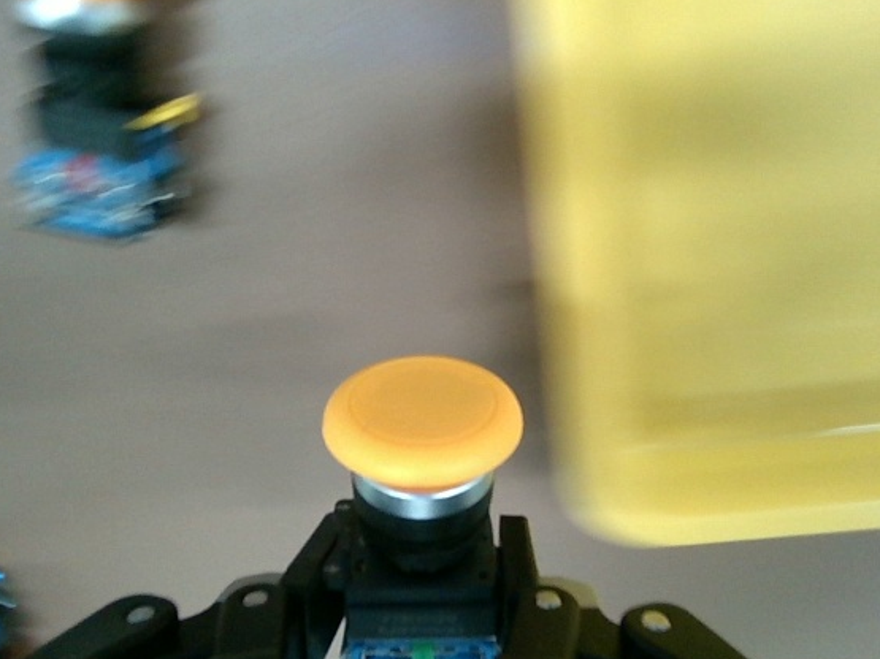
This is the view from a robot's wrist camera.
1. Planning a pinch grasp: is the yellow cap at [417, 423] narrower than the 0.9 inches finger gap? (Y/N)
N
